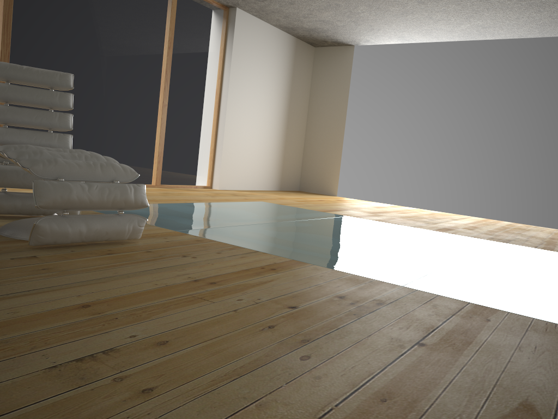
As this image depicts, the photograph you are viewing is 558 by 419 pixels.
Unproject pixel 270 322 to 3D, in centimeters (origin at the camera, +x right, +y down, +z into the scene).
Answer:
(-3, 39, 149)

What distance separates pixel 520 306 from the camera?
203 centimetres

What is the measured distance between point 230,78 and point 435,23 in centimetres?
275

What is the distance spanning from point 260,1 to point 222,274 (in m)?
4.94

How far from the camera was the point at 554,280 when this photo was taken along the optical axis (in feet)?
8.80

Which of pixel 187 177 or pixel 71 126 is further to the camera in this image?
pixel 187 177

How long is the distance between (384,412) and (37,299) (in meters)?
1.07

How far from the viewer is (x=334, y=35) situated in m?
7.32

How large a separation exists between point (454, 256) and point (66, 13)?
163 inches

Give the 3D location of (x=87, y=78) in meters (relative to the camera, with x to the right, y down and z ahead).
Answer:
(-1.96, -1.19, 4.94)

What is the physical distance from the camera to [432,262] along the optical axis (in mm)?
2831

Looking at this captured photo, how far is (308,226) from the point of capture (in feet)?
12.6

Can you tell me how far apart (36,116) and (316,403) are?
309 centimetres

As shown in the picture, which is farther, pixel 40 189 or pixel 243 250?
pixel 243 250

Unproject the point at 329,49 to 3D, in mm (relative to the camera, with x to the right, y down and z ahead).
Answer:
(847, -2408, 8026)

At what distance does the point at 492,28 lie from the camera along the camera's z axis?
6.14 meters

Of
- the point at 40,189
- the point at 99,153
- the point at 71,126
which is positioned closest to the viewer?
the point at 40,189

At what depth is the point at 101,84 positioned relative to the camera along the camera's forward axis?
5.08 m

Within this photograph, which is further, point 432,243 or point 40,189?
point 432,243

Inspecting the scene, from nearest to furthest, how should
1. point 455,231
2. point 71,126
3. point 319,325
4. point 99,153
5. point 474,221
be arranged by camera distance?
1. point 319,325
2. point 71,126
3. point 455,231
4. point 99,153
5. point 474,221

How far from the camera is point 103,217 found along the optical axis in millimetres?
2323

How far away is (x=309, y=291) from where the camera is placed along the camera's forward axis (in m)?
1.90

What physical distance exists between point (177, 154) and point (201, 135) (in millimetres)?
490
